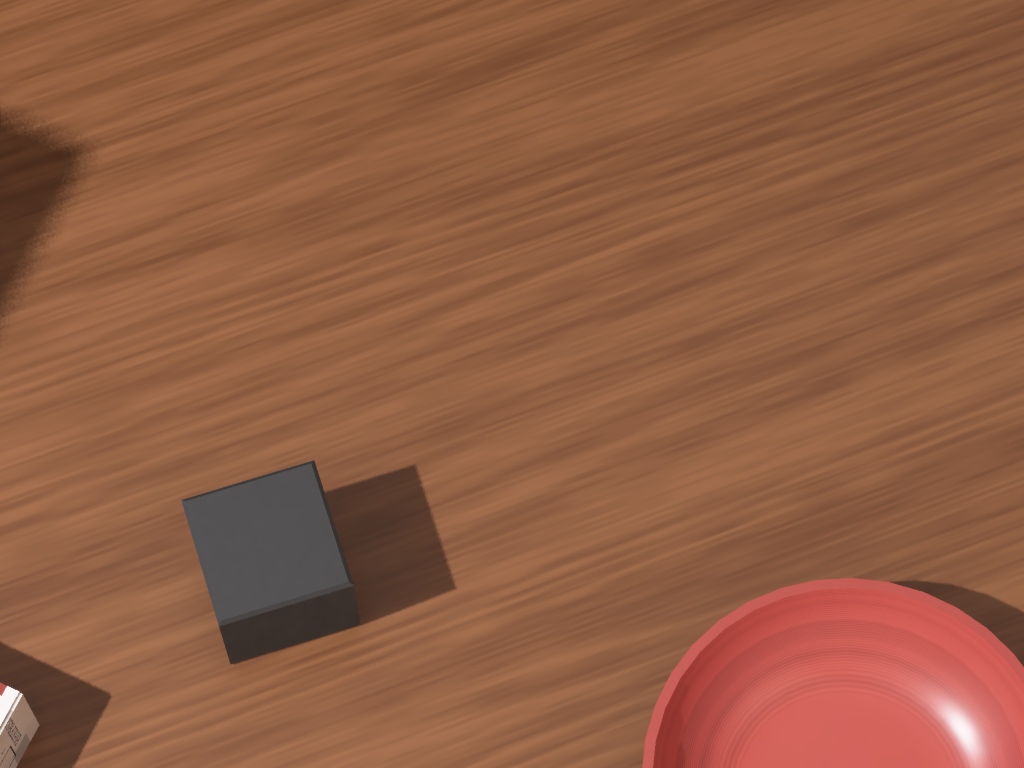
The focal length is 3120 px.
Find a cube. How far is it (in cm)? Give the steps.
Location: (272, 562)
Opposite edges: (206, 582), (339, 542)
Apparent span = sqrt((339 - 206)^2 + (582 - 542)^2) = 139 px
Physical span ≈ 4.0 cm
Depth = focal length * physical span / apparent span = 3120 * 4.0 / 139 = 89.8 cm
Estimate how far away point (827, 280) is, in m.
0.967
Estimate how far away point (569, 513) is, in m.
0.939
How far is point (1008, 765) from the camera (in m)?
0.897
